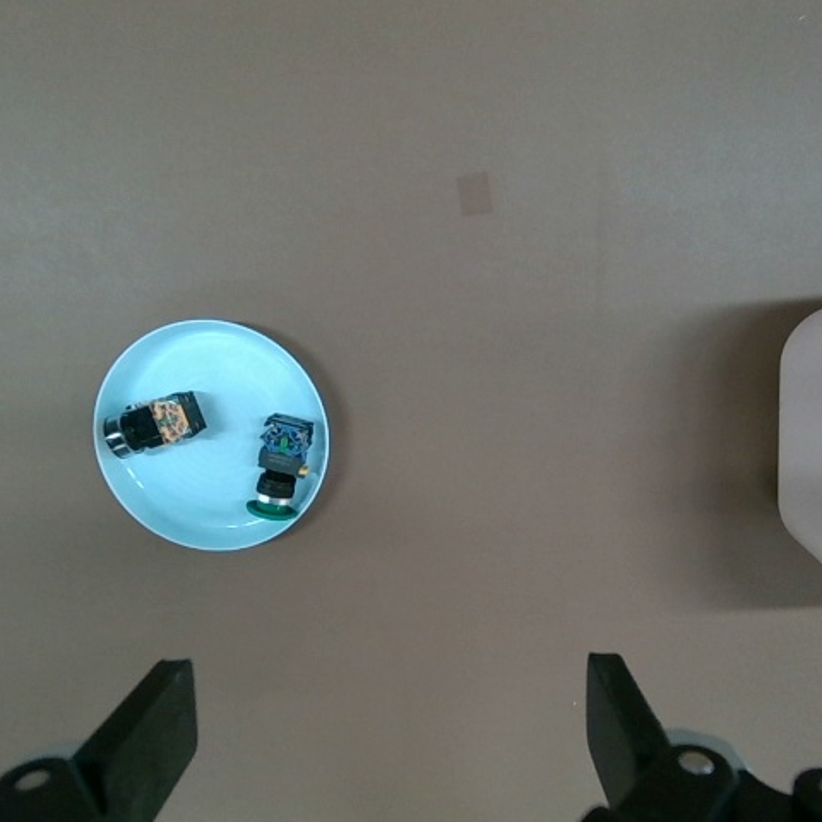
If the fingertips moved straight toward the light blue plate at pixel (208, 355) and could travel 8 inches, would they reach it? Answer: nope
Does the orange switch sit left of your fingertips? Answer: yep
